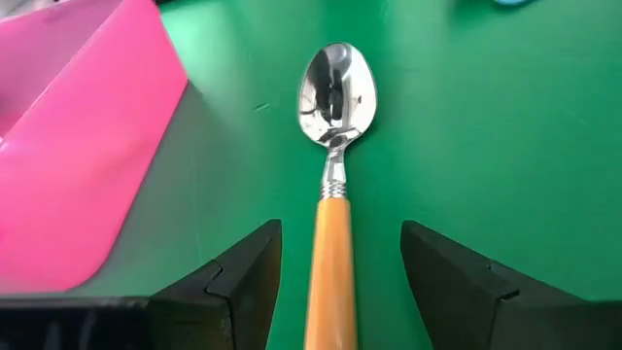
Does this frame include the orange-handled spoon? yes
How far ahead of your fingertips is the pink tray @ 67,146, counting only the way the gripper faces, in cm? No need to be exact. 4 cm from the fingertips.
